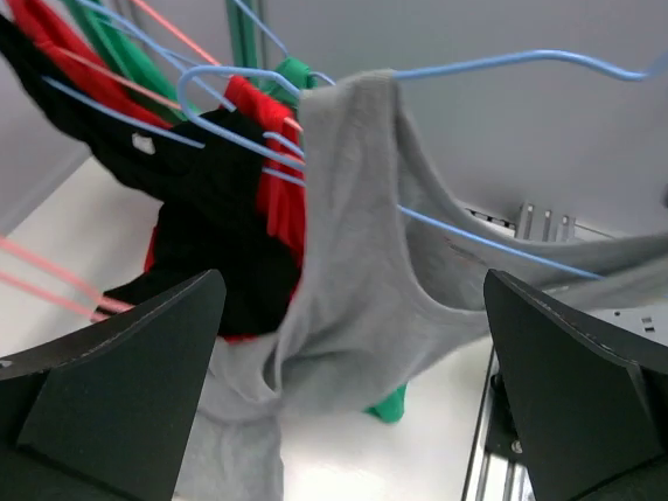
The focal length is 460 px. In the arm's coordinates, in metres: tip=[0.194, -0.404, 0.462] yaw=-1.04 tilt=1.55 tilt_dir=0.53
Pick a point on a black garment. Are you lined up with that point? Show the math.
Black garment: pixel (189, 185)
Where the gripper would land if it went straight down: (330, 492)
Gap right in the image ≈ -0.151 m
Gap up in the image ≈ 0.229 m
Image right, in the arm's axes = (cos(yaw), sin(yaw)) = (cos(-1.04), sin(-1.04)) = (0.506, -0.862)
Image up, in the arm's axes = (-sin(yaw), cos(yaw)) = (0.862, 0.506)
Move = gap right × image right + gap up × image up = -0.151 × (0.506, -0.862) + 0.229 × (0.862, 0.506) = (0.121, 0.246) m
New position = tip + move = (0.194, -0.404) + (0.121, 0.246) = (0.315, -0.158) m
Distance to move = √(0.121² + 0.246²) = 0.274 m
Lined up (within 0.02 m)? 0.274 ≥ 0.02, so no
